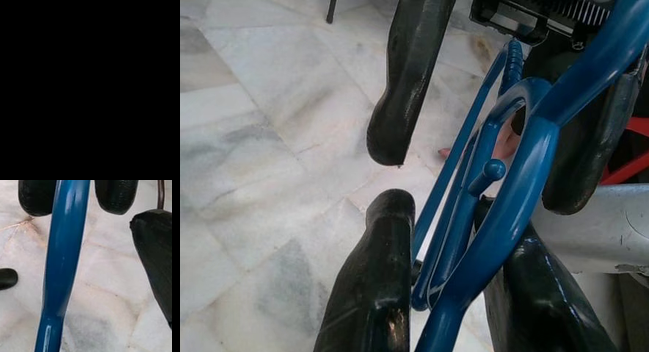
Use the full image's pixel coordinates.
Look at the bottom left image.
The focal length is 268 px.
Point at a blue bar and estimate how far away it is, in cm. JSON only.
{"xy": [65, 249], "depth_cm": 8.3}
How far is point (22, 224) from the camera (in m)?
0.95
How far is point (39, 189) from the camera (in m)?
0.10
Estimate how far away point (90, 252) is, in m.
0.90
